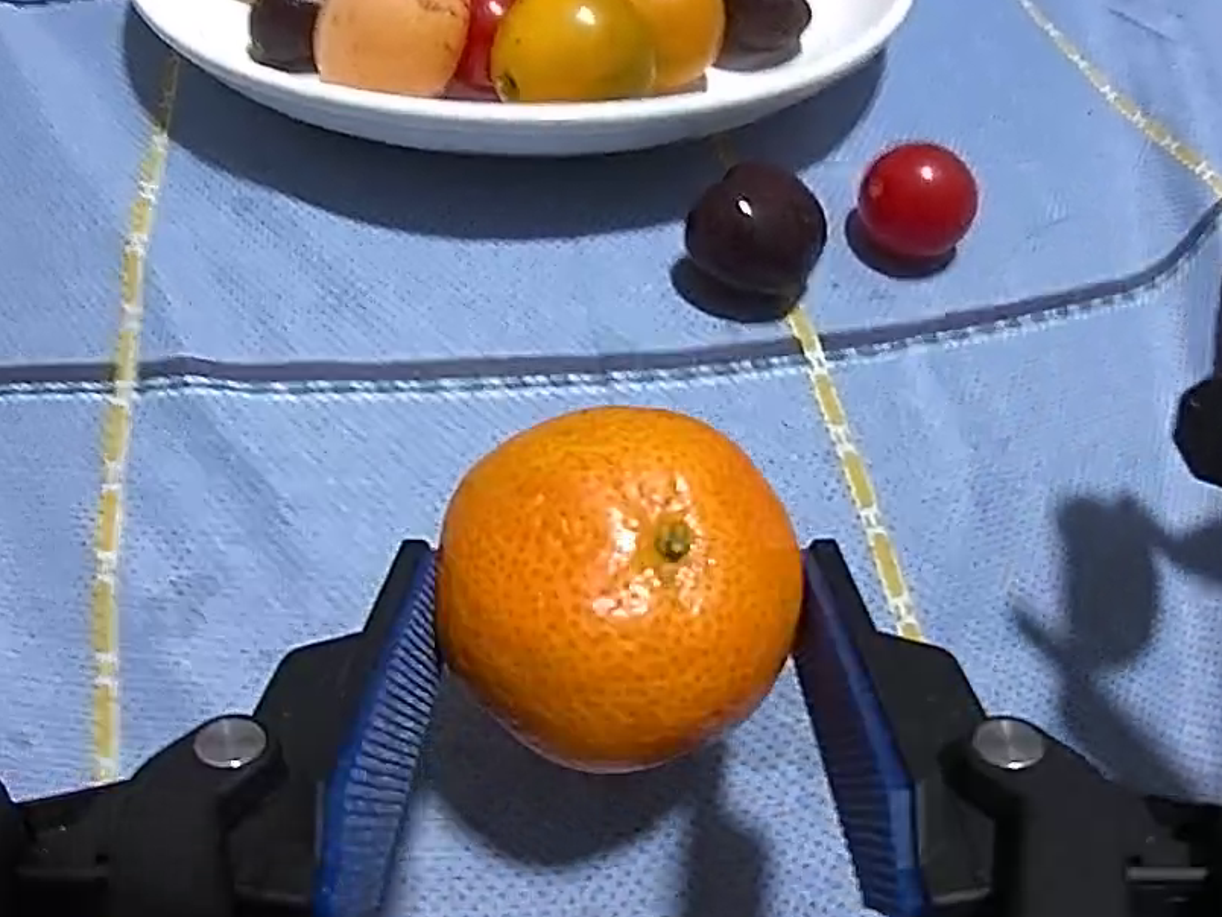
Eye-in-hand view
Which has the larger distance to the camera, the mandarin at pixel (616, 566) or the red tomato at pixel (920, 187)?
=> The red tomato.
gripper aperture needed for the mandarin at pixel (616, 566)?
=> Around 43 mm.
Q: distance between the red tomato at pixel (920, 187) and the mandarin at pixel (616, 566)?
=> Around 155 mm.
